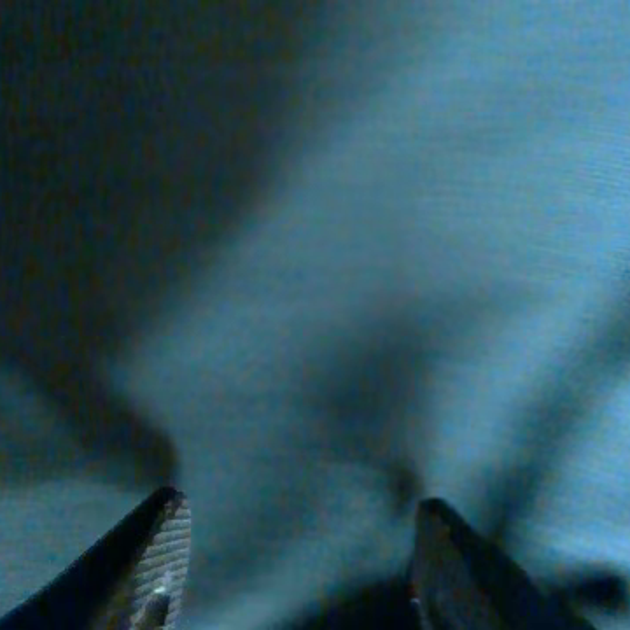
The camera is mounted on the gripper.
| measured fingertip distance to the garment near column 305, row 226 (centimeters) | 4.9 |
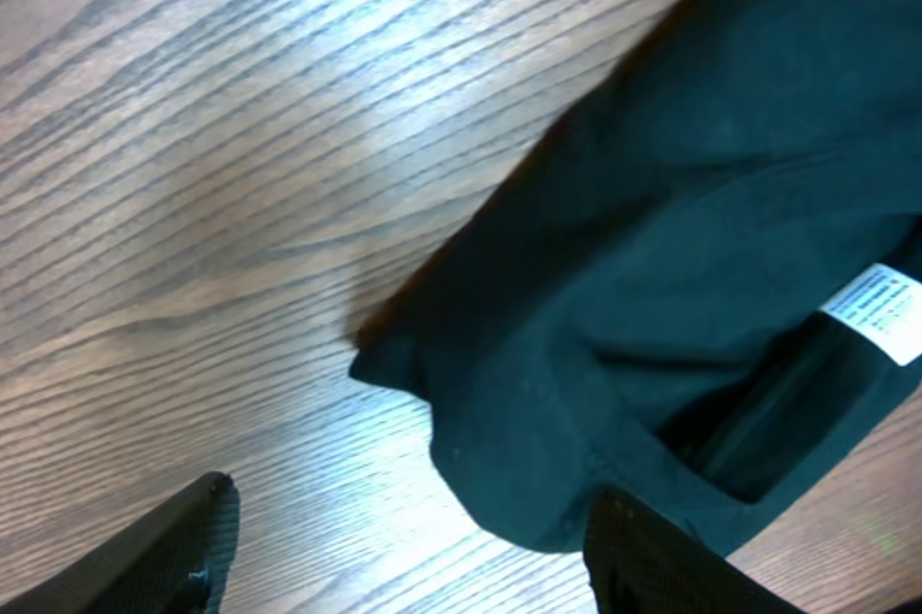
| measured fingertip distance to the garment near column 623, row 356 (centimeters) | 13.9 |
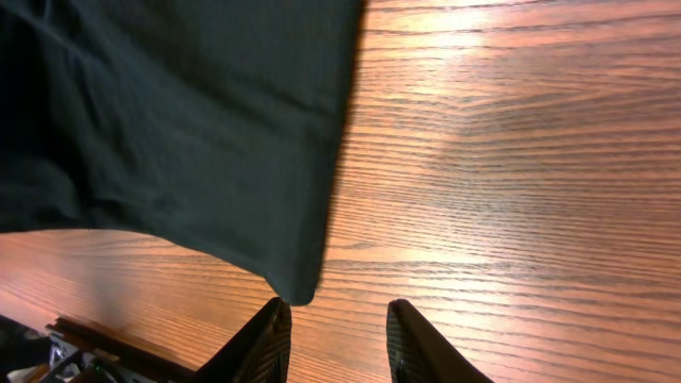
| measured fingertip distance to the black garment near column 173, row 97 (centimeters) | 20.8 |
